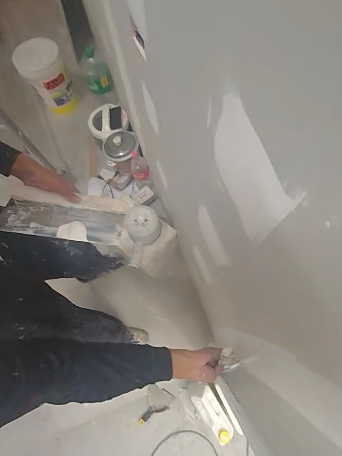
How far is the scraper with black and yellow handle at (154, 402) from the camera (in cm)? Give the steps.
Endpoints: (154, 384), (142, 424)
Real span ≈ 20.9 cm
Span in pixels = √((154 - 142)² + (424 - 384)²) = 42 px
Focal length ≈ 240 px
Depth = focal length · real span / span in pixels = 240 · 20.9 / 42 = 119.4 cm
